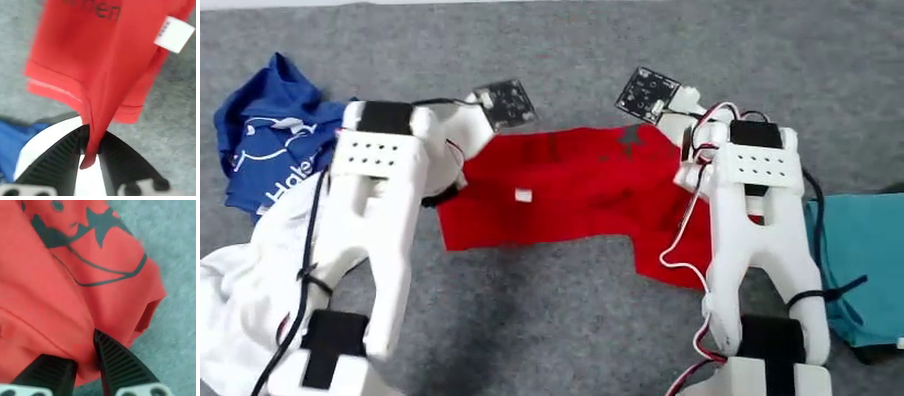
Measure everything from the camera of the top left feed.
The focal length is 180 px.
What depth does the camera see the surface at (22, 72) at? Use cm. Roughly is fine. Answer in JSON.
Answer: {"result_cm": 21}
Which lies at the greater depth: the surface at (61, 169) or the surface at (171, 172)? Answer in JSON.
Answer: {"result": "surface at (171, 172)"}
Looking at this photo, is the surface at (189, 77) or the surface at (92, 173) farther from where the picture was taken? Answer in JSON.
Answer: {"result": "surface at (92, 173)"}
